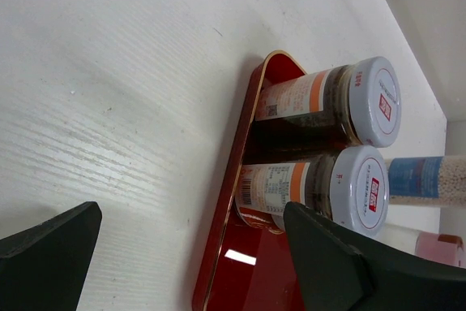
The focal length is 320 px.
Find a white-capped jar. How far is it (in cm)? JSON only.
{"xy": [344, 185], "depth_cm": 18.4}
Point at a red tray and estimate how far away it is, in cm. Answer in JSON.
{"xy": [247, 300], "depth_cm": 26.6}
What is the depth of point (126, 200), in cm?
19.4
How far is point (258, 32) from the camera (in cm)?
28.0
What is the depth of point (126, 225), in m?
0.194
